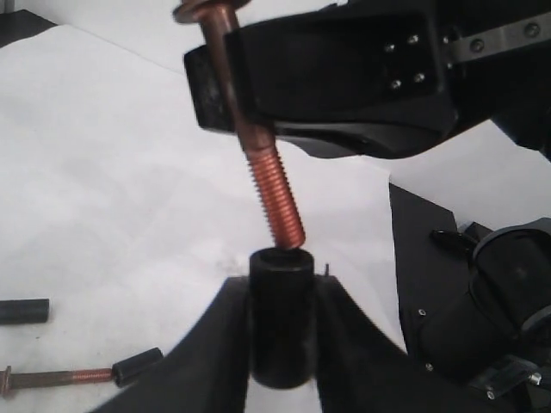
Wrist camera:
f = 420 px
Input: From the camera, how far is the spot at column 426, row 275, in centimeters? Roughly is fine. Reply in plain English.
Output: The camera is separated from the spot at column 426, row 275 by 58 cm.
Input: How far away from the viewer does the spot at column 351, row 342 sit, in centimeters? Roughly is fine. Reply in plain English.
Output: In this image, the depth of the spot at column 351, row 342 is roughly 8 cm.
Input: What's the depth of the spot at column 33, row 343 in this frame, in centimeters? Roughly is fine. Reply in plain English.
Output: Relative to the camera, the spot at column 33, row 343 sits at a depth of 31 cm.
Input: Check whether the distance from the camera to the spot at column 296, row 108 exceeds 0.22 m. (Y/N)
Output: N
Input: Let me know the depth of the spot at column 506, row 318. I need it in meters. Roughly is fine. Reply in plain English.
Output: Along the camera's viewing axis, the spot at column 506, row 318 is 0.39 m out.
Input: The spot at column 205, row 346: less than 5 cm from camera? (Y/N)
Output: N
